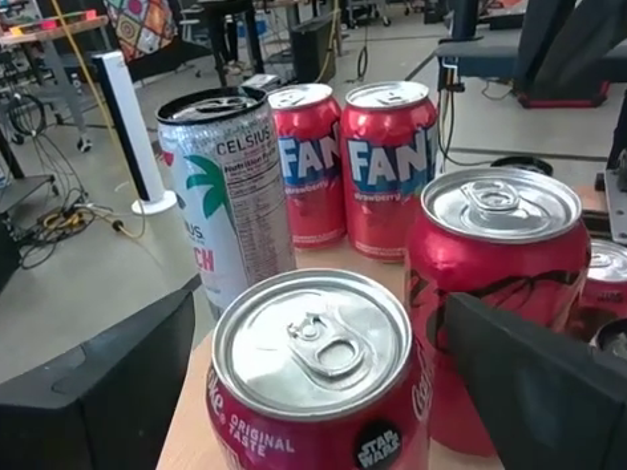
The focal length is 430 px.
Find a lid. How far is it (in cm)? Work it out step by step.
Position in the image: (311, 341)
Opposite edges: (213, 345), (409, 345)
Size in the image = 409 - 213 = 196 px
Actual size ≈ 5.2 cm
Distance from the camera = focal length · actual size / size in the image = 430 · 5.2 / 196 = 11.4 cm
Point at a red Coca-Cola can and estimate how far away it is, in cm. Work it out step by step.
Position in the image: (320, 377)
Opposite edges: (210, 369), (428, 369)
Size in the image = 428 - 210 = 218 px
Actual size ≈ 5.8 cm
Distance from the camera = focal length · actual size / size in the image = 430 · 5.8 / 218 = 11.4 cm
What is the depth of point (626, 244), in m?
0.490
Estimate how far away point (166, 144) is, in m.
0.199
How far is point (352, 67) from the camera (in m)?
4.461
